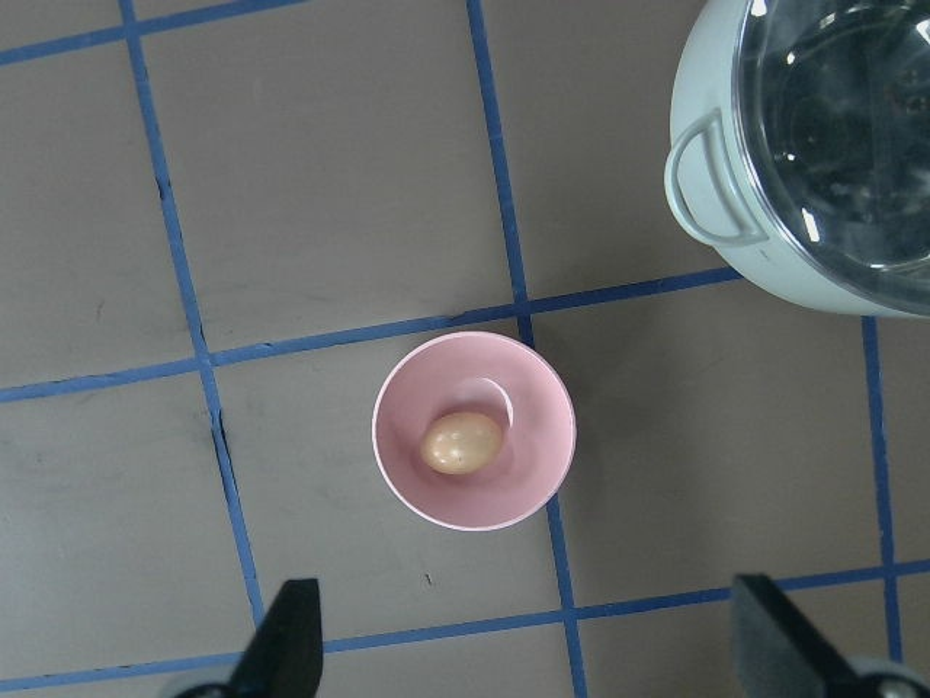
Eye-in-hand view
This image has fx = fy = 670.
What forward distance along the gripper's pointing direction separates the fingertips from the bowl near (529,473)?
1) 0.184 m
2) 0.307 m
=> 2)
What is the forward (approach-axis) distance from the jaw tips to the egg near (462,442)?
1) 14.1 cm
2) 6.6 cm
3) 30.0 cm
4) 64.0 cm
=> 3)
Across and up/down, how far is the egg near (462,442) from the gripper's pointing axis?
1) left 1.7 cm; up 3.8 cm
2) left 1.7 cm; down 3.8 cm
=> 2)
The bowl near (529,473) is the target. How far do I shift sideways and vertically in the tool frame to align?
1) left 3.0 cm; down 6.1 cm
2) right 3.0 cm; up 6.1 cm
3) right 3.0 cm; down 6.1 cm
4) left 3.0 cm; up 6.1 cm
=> 3)
